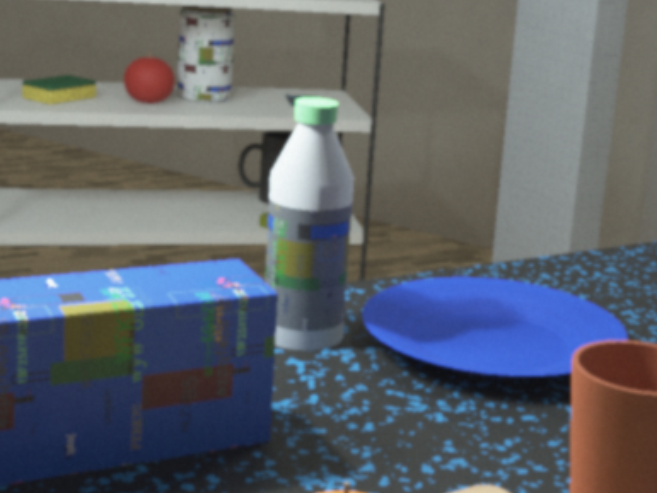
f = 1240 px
Distance of the spot at <289, 345> from the lens in inches? Tell me briefly. Answer: I'd estimate 36.1 inches.
How far from the camera would you say the cup at <632, 440> is in inches? Tell me briefly. Answer: 24.1 inches from the camera.
the camera and the spot at <362, 287> less than 31 inches apart? True or false? Answer: False.
Tell me how far into the scene the spot at <321, 190> sits, measured from the camera. (in inches) Tell me briefly. Answer: The spot at <321, 190> sits about 34.6 inches away.
Depth-wise, the spot at <270, 388> or the bottle at <309, 231>: which comes first? Tell me briefly. Answer: It's the spot at <270, 388>.
Given the spot at <313, 7> and the spot at <72, 330>, return the one farther from the camera. Tell me briefly. Answer: The farther one is the spot at <313, 7>.
What's the distance from my viewpoint to the spot at <628, 376> in inches? Tell me briefly. Answer: Around 26.3 inches.
Checking: how far is the spot at <72, 330> from the spot at <362, 287> in inches? Tell me briefly. Answer: Best guess: 15.4 inches.
